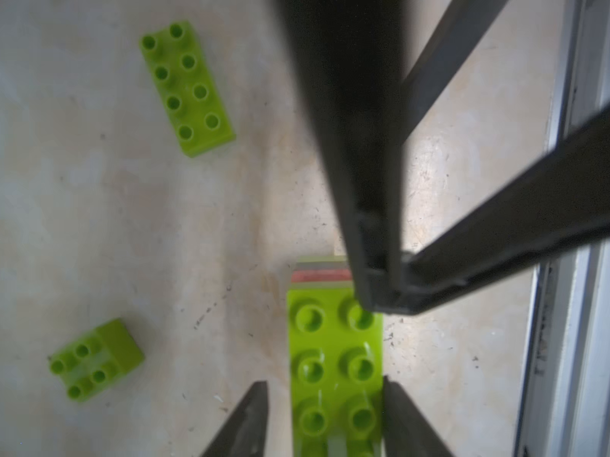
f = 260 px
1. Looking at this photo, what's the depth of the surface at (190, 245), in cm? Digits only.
16.0
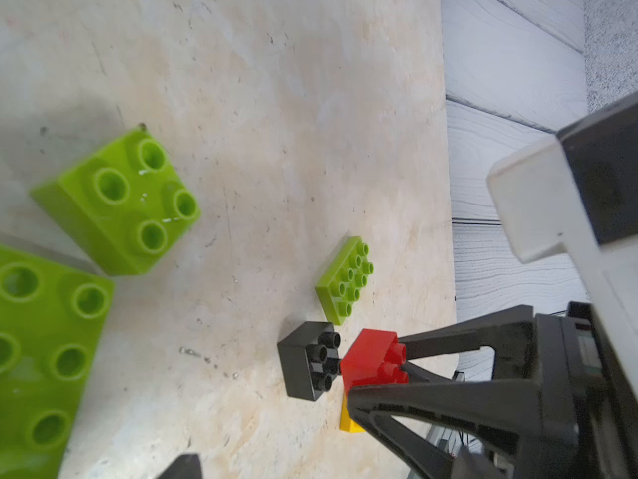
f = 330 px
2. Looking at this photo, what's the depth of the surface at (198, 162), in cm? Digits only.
14.4
